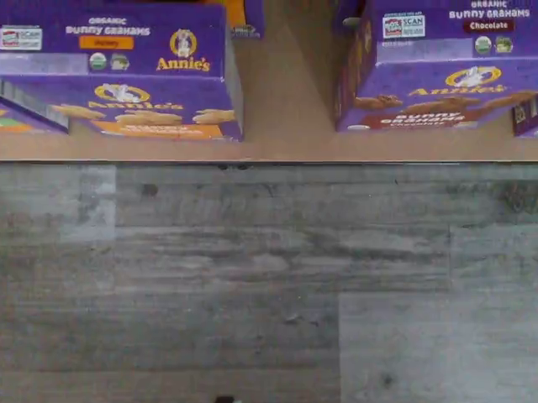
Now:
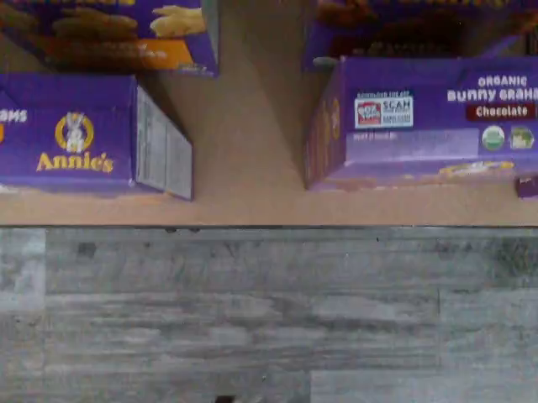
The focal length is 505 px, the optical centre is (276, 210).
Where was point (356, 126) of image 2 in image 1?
[384, 36]
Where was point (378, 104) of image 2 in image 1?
[400, 20]
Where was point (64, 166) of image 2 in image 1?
[176, 67]
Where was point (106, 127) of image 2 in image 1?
[205, 39]
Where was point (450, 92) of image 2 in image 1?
[451, 12]
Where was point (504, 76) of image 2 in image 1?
[490, 1]
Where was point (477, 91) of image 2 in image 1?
[470, 11]
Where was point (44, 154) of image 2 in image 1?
[161, 59]
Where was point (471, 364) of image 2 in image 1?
[478, 289]
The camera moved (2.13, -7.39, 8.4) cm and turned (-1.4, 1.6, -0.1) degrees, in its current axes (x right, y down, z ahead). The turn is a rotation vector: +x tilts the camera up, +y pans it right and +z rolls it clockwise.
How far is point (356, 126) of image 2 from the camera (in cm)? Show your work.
Same point in image 1: (384, 36)
Lens distortion: small
Corrected for the turn = (384, 36) rotated by (1.4, -1.6, 0.1) degrees = (371, 23)
Shift in y = 23 − 126 = -103 px
Pixels from centre = 23 − 210 = -187 px
Depth = (focal length × move down − pixels from centre × move ahead) ÷ shift = (505 × (-7.39) − (-187) × 8.4) ÷ (-103) = (-3731.95 − (-1570.8)) ÷ (-103) = -2161.15 ÷ (-103) = 21.0 cm
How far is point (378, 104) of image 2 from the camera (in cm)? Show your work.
Same point in image 1: (400, 20)
Lens distortion: small
Corrected for the turn = (400, 20) rotated by (1.4, -1.6, 0.1) degrees = (387, 7)
Shift in y = 7 − 104 = -97 px
Pixels from centre = 7 − 210 = -203 px
Depth = (focal length × move down − pixels from centre × move ahead) ÷ shift = (505 × (-7.39) − (-203) × 8.4) ÷ (-97) = (-3731.95 − (-1705.2)) ÷ (-97) = -2026.75 ÷ (-97) = 20.9 cm
